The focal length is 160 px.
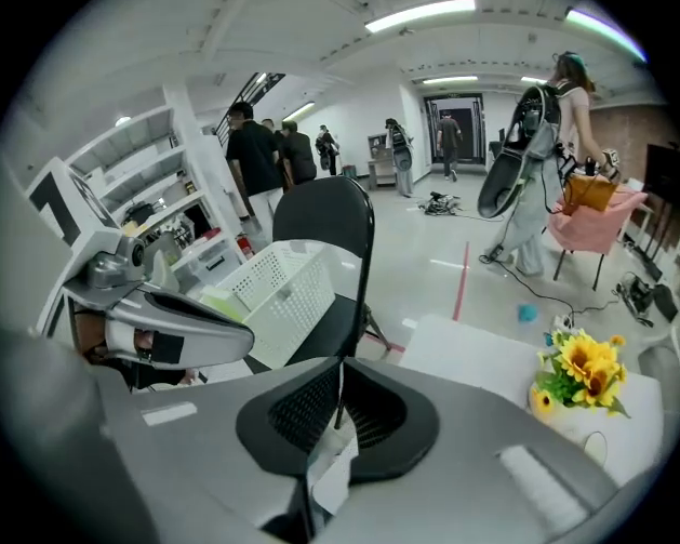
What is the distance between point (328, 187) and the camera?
0.414m

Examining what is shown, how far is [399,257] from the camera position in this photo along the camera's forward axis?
1393 millimetres

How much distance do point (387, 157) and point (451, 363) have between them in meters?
4.263

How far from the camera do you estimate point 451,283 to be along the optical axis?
39.50 inches

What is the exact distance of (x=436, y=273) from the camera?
1125 mm

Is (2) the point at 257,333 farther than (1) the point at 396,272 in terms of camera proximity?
No

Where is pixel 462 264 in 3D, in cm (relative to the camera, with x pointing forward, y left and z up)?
(111.4, -96.5, 6.4)

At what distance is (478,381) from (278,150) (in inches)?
81.06

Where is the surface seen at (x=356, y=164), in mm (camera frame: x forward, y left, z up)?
(3933, -429, 2877)

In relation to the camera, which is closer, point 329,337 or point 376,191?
point 329,337

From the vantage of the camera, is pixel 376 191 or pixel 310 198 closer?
pixel 310 198

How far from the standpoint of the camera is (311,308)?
1.521ft

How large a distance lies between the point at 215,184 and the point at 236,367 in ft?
5.532

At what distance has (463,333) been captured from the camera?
331mm

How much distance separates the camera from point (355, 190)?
1.184ft

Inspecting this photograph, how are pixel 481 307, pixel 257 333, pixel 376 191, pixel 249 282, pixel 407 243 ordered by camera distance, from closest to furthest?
1. pixel 257 333
2. pixel 249 282
3. pixel 481 307
4. pixel 407 243
5. pixel 376 191

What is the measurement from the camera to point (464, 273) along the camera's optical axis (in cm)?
103.7

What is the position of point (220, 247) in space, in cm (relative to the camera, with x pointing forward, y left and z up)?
(134.2, 113.6, 24.1)

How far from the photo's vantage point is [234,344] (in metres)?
0.103

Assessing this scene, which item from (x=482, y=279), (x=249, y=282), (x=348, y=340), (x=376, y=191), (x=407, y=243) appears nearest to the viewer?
(x=348, y=340)

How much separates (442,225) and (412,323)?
138.4 centimetres

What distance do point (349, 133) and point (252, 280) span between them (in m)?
4.619

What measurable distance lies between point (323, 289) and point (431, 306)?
0.755 meters
